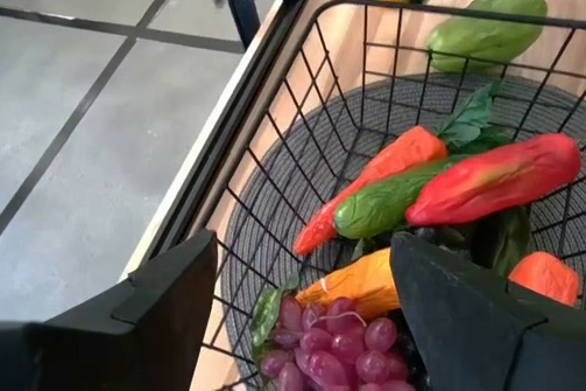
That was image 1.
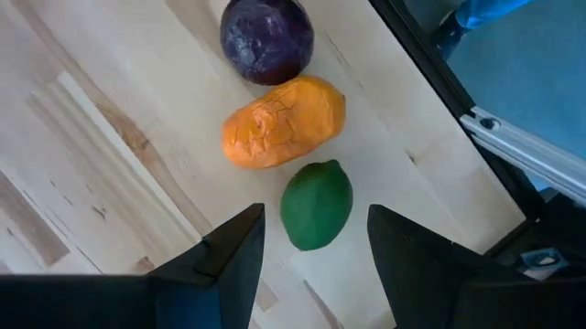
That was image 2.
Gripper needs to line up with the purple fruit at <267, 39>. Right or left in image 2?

Left.

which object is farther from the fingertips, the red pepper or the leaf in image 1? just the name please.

The leaf.

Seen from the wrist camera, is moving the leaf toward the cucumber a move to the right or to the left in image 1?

Left.

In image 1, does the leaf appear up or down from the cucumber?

Up.

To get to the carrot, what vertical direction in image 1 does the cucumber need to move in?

Down.

